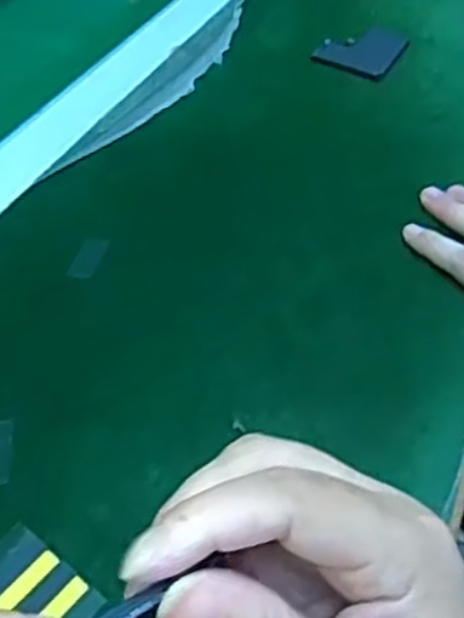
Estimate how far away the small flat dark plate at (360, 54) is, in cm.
66.5
